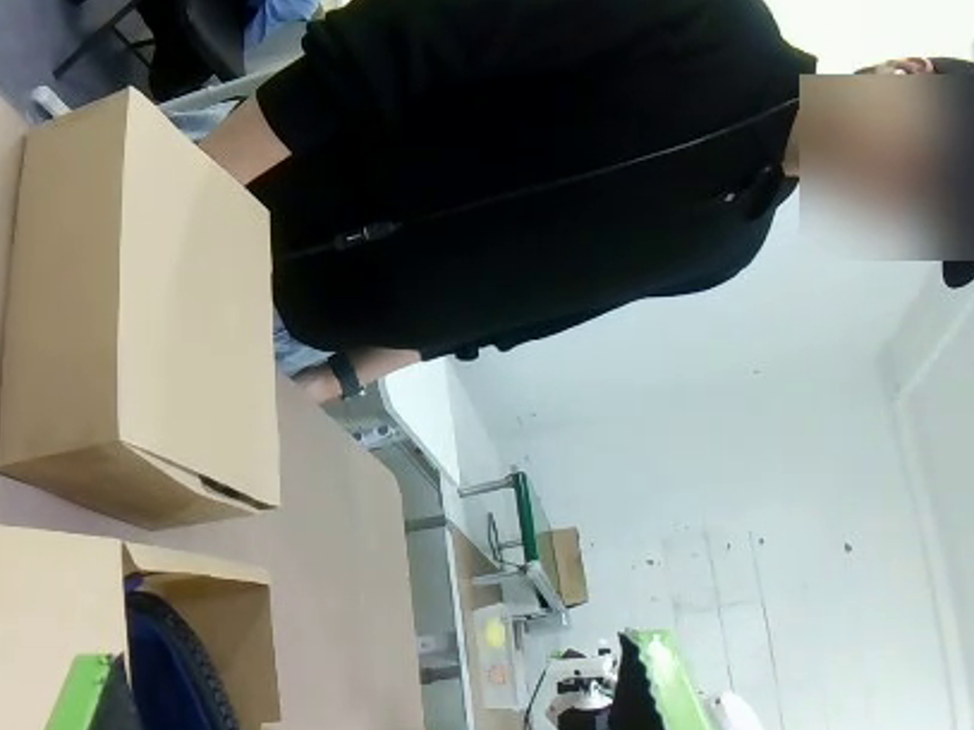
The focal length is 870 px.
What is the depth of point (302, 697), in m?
0.806
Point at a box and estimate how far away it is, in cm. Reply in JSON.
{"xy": [137, 415], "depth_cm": 45.0}
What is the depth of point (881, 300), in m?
3.323
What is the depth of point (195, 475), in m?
0.505
